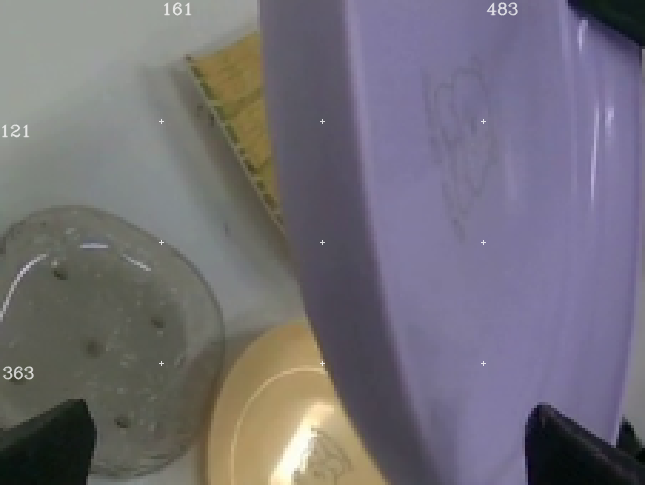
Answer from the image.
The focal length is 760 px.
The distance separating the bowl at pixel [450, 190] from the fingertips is 6.4cm.
